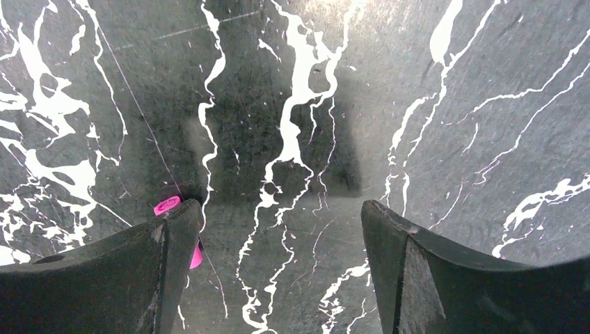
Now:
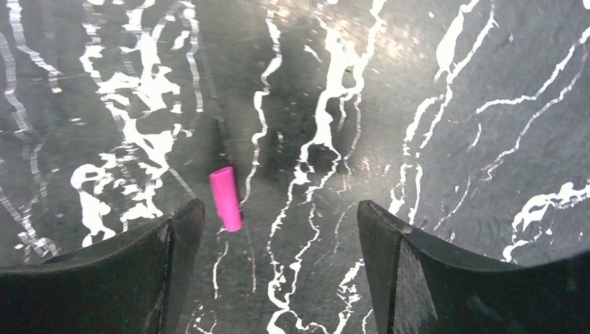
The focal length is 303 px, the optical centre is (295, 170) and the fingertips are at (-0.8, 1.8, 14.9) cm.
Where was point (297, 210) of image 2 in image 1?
[266, 234]
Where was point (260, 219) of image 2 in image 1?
[224, 248]
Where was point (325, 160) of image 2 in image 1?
[295, 178]
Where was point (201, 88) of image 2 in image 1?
[119, 104]
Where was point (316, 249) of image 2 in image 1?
[293, 270]
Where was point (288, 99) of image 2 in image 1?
[242, 111]
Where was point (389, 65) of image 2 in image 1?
[369, 59]
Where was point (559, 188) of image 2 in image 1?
[556, 185]
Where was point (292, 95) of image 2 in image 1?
[247, 105]
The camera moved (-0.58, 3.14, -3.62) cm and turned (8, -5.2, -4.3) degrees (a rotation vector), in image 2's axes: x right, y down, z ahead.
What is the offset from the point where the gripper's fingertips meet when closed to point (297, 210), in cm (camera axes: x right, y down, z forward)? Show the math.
In image 1: (266, 234)
Lens distortion: small
Corrected for the turn = (266, 234) rotated by (-8, 5.2, 4.3) degrees = (287, 278)
Disparity in y = 278 - 210 = 68 px
Pixels from centre = 278 - 170 = 108 px
Depth = (focal length * move down - pixels from centre * move ahead) / disparity = (303 * 3.14 - 108 * (-3.62)) / 68 = (951.42 - (-390.96)) / 68 = 1342.38 / 68 = 19.7 cm
Right of the camera = (x - centre x) * depth / focal length = (297 - 295) * 19.7 / 303 = 0.1 cm
Down from the camera = (y - centre y) * depth / focal length = (210 - 170) * 19.7 / 303 = 2.6 cm
Offset = (right, down, depth) - fingertips = (0.1, 2.6, 19.7) - (-0.8, 1.8, 14.9) = (0.9, 0.8, 4.8) cm
Would the fingertips close on that exact spot? no
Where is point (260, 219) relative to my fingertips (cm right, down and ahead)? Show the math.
In image 1: (224, 248)
Lens distortion: small
Corrected for the turn = (224, 248) rotated by (-8, 5.2, 4.3) degrees = (243, 288)
Disparity in y = 288 - 219 = 69 px
Pixels from centre = 288 - 170 = 118 px
Depth = (focal length * move down - pixels from centre * move ahead) / disparity = (303 * 3.14 - 118 * (-3.62)) / 69 = (951.42 - (-427.16)) / 69 = 1378.58 / 69 = 20.0 cm
Right of the camera = (x - centre x) * depth / focal length = (260 - 295) * 20.0 / 303 = -2.3 cm
Down from the camera = (y - centre y) * depth / focal length = (219 - 170) * 20.0 / 303 = 3.2 cm
Offset = (right, down, depth) - fingertips = (-2.3, 3.2, 20.0) - (-0.8, 1.8, 14.9) = (-1.5, 1.4, 5.1) cm
Would the fingertips close on that exact spot? no
